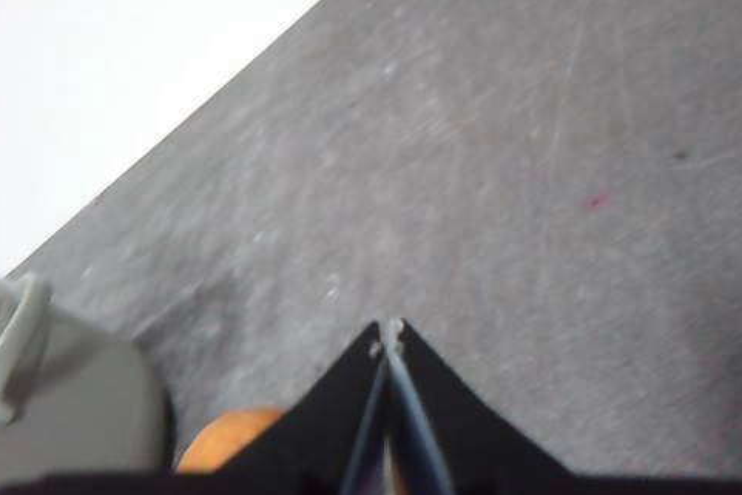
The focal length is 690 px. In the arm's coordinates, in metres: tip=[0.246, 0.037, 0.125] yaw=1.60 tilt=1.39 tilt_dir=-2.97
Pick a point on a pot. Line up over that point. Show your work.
Pot: pixel (20, 421)
Spot straight below the gripper: below the image
Error right in the image ≈ -0.227 m
Error up in the image ≈ 0.107 m
Image right, in the arm's axes = (cos(yaw), sin(yaw)) = (cos(1.60), sin(1.60)) = (-0.029, 1.000)
Image up, in the arm's axes = (-sin(yaw), cos(yaw)) = (-1.000, -0.029)
Move = error right × image right + error up × image up = -0.227 × (-0.029, 1.000) + 0.107 × (-1.000, -0.029) = (-0.100, -0.230) m
Target = tip + move = (0.246, 0.037) + (-0.100, -0.230) = (0.146, -0.193) m
Length of the move = √((-0.100)² + (-0.230)²) = 0.251 m
Already lined up (within 0.02 m)? 0.251 ≥ 0.02, so no
